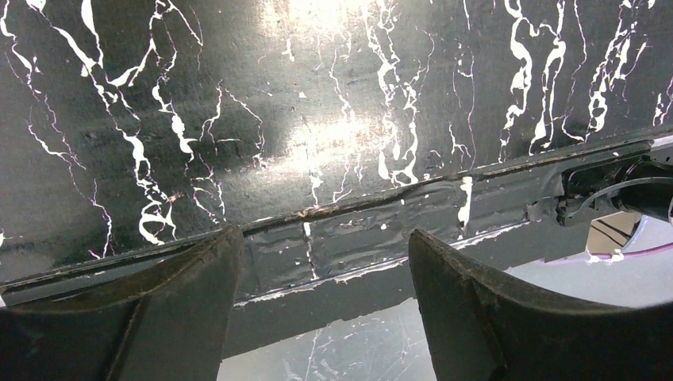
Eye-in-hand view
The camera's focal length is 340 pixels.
Which object, the spot at (x=101, y=259) or the spot at (x=647, y=139), has more distance to the camera? Reply in plain English.
Answer: Checking the spot at (x=101, y=259) against the spot at (x=647, y=139), the farther from the camera turns out to be the spot at (x=647, y=139).
Along the camera's optical axis, how much farther is the spot at (x=448, y=155) than the spot at (x=270, y=86)? Reply in plain English.
Answer: From the camera, the spot at (x=448, y=155) is more distant than the spot at (x=270, y=86) by 6.5 cm.
Please report the distance between the lens and the spot at (x=140, y=202). Reply in plain English.
Answer: From the viewpoint of this photo, the spot at (x=140, y=202) is 26.5 cm away.
Find the depth of the spot at (x=279, y=304). Reply in plain English.
Answer: From the look of it, the spot at (x=279, y=304) is 32.9 cm from the camera.
